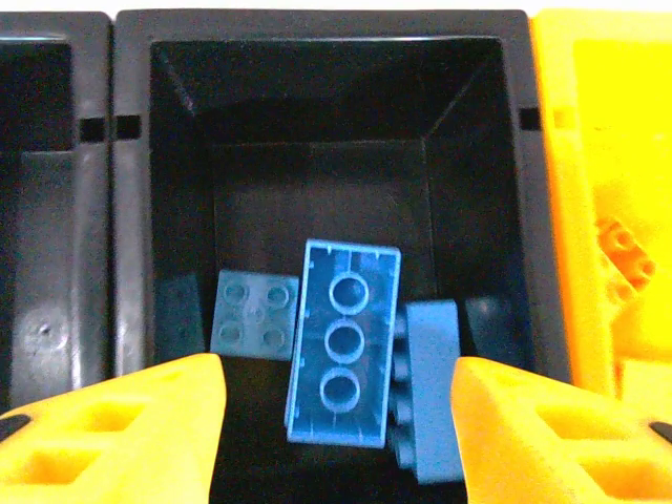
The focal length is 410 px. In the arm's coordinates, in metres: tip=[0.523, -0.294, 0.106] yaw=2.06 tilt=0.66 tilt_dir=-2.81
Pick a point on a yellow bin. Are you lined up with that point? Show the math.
Yellow bin: pixel (600, 105)
Going straight down, the gripper lands at: (325, 357)
Gap right in the picture ≈ 0.112 m
Gap up in the picture ≈ 0.099 m
Picture right, in the arm's axes = (cos(yaw), sin(yaw)) = (cos(2.06), sin(2.06)) = (-0.470, 0.883)
Picture up, in the arm's axes = (-sin(yaw), cos(yaw)) = (-0.883, -0.470)
Move = gap right × picture right + gap up × picture up = 0.112 × (-0.470, 0.883) + 0.099 × (-0.883, -0.470) = (-0.140, 0.052) m
New position = tip + move = (0.523, -0.294) + (-0.140, 0.052) = (0.383, -0.242) m
Distance to move = √((-0.140)² + 0.052²) = 0.149 m
Lined up (within 0.02 m)? 0.149 ≥ 0.02, so no
